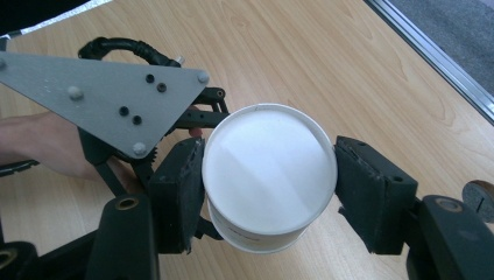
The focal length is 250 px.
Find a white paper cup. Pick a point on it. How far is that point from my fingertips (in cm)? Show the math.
Where the fingertips would meet: at (266, 154), depth ≈ 11.2 cm
White paper cup: at (269, 172), depth ≈ 9.3 cm
Ahead = object depth − fingertip depth = 9.3 − 11.2 = -1.9 cm
Right of the fingertips ≈ 0.0 cm
Down from the fingertips ≈ 0.5 cm
Straight-line distance = √(ahead² + right² + down²) = √((-1.9)² + 0.0² + 0.5²) = 2.0 cm
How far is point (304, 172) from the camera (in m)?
0.093
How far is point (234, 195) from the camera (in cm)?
8.9
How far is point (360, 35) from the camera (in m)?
0.391
